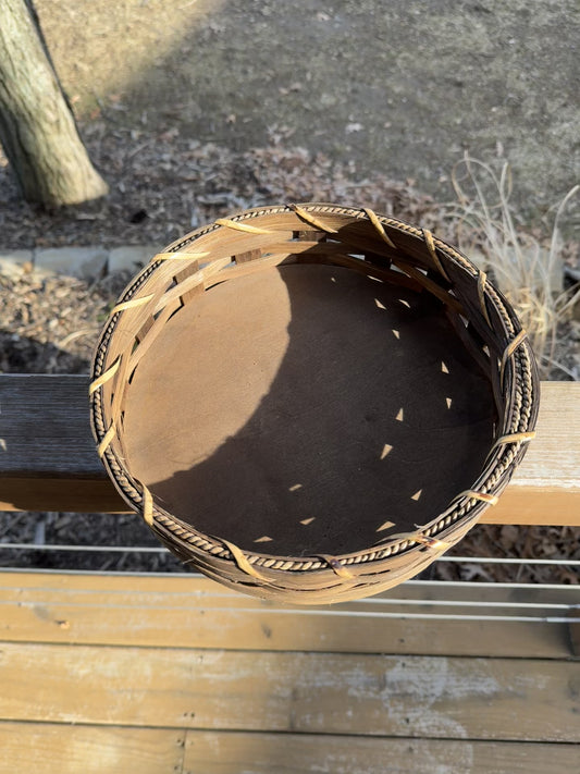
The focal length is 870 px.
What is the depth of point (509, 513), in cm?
78.3
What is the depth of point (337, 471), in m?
0.73
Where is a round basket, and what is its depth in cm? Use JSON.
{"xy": [312, 400], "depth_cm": 76.6}
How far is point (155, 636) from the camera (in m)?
1.05
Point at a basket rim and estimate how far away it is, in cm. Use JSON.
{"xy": [394, 542], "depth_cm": 60.0}
